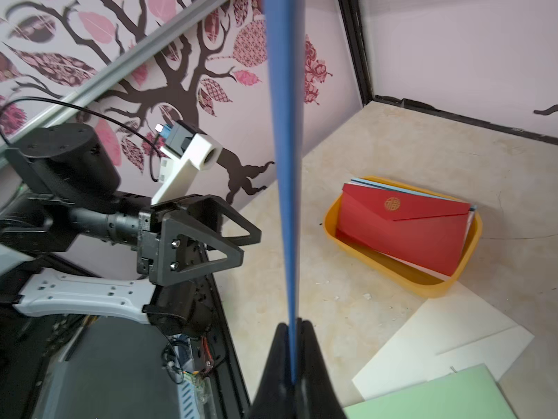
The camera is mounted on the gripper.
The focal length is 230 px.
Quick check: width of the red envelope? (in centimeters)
11 cm
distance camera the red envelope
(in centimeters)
39 cm
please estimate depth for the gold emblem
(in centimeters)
42 cm
